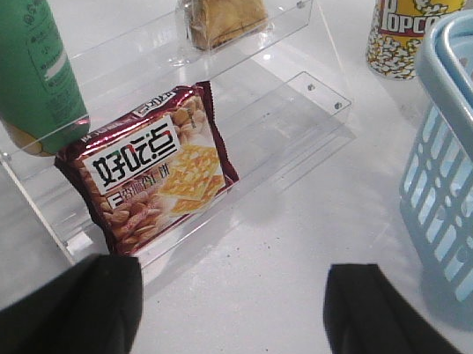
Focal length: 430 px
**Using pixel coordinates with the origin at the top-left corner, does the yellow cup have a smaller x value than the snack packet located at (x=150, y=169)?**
no

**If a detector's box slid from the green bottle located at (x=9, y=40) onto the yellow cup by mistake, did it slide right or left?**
right

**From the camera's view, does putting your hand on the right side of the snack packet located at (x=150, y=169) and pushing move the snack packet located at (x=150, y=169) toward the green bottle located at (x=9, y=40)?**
yes

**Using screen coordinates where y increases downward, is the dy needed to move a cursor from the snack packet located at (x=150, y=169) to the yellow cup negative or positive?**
negative

